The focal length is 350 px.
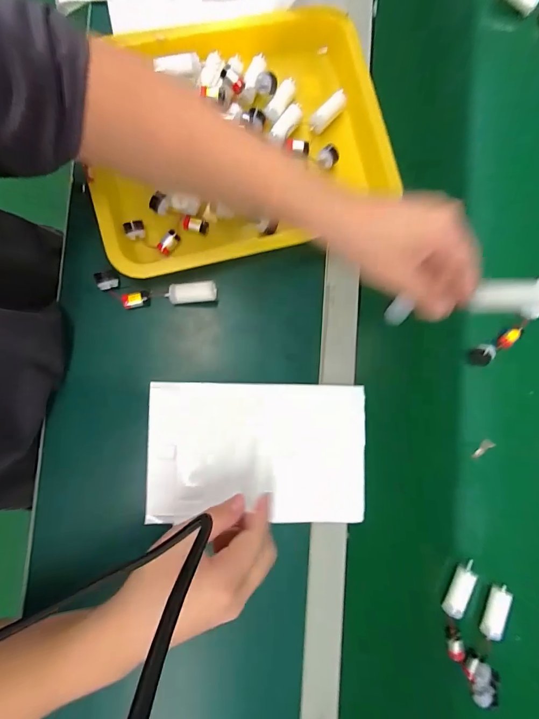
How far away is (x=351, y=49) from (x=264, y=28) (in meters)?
0.101

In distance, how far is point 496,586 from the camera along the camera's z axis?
422 millimetres

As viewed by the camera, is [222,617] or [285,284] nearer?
[222,617]

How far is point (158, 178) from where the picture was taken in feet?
1.004

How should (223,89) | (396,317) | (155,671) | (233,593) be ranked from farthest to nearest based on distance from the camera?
(223,89) > (396,317) > (233,593) > (155,671)

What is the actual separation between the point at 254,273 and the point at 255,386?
0.140 m

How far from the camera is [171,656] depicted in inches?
17.00

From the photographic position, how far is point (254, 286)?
1.439ft

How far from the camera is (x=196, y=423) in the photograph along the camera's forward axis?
1.272 ft

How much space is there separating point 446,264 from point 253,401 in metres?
0.231

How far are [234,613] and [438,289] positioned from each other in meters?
0.311

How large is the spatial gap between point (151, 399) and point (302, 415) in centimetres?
16.5

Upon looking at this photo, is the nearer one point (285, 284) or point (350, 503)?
point (350, 503)

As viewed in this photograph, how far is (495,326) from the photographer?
437 mm

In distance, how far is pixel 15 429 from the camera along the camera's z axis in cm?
31.4

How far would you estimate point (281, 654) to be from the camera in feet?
1.460

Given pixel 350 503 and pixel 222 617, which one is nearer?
pixel 222 617

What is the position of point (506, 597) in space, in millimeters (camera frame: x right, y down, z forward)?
(272, 273, 407)

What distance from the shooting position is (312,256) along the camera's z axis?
0.432 meters

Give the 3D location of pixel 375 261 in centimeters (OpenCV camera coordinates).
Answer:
(8.7, -8.0, 29.1)

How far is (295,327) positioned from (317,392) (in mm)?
98

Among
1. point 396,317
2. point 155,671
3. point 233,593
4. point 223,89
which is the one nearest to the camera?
point 155,671

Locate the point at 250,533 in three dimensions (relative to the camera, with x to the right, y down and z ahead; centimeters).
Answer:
(-1.5, 14.4, 29.2)
